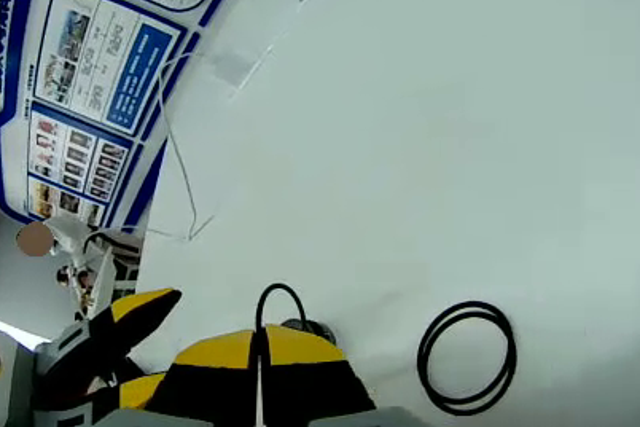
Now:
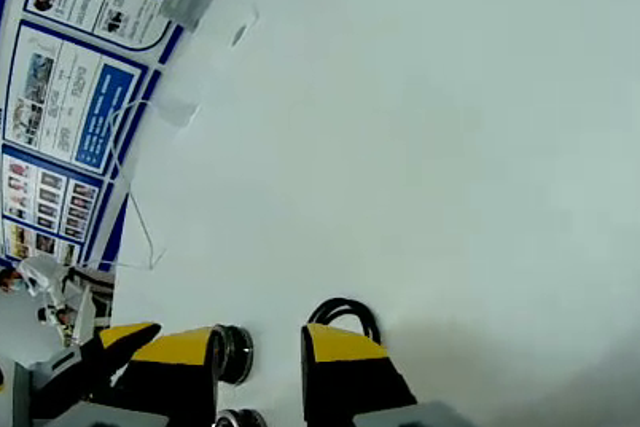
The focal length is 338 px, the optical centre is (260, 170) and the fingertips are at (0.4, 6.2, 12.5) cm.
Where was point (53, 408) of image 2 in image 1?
[62, 399]
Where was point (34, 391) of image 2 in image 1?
[37, 376]
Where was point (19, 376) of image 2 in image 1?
[22, 360]
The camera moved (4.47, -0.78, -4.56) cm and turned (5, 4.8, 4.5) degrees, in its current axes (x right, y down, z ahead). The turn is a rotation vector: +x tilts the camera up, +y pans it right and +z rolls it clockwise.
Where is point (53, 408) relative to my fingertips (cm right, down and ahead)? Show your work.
Same point in image 1: (62, 399)
Lens distortion: too large to triangulate
Depth ~ 17.1 cm
Right of the camera ~ -15.6 cm
Down from the camera ~ 18.0 cm
Offset = (right, down, depth) - fingertips = (-15.6, 18.0, 17.1) - (0.4, 6.2, 12.5) = (-16.0, 11.8, 4.6) cm
Would closing now pinch that exact spot? no
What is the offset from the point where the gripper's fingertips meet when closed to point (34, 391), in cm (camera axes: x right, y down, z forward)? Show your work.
Same point in image 1: (37, 376)
Lens distortion: too large to triangulate
Depth ~ 17.3 cm
Right of the camera ~ -17.3 cm
Down from the camera ~ 16.9 cm
Offset = (right, down, depth) - fingertips = (-17.3, 16.9, 17.3) - (0.4, 6.2, 12.5) = (-17.7, 10.7, 4.8) cm
Would closing now pinch that exact spot? no
